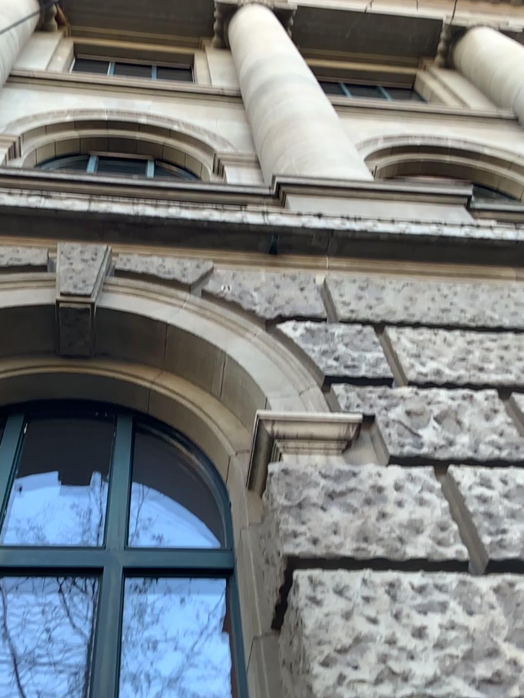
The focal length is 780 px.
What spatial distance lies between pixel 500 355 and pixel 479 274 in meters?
0.84

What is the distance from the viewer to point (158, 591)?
10.7 feet

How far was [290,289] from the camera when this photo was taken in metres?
4.22

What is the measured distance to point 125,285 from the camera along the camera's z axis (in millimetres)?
4102

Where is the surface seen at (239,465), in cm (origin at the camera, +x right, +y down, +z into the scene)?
(-10, 53, 356)

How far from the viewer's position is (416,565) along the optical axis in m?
2.66

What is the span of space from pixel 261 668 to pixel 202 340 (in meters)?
1.65

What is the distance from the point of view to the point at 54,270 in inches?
160

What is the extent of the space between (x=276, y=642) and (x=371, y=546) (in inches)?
18.2

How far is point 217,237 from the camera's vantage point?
4.50 metres

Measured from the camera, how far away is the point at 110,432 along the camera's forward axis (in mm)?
4006

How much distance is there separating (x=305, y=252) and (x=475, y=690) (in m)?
2.77

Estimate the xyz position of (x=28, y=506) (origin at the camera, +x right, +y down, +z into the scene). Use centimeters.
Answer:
(-137, 93, 461)

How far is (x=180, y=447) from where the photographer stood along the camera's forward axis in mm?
4025

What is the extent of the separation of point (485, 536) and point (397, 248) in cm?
222

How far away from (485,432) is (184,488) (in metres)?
1.79

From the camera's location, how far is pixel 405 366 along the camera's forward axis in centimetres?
370

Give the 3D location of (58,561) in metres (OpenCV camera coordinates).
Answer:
(-0.83, 0.87, 3.22)
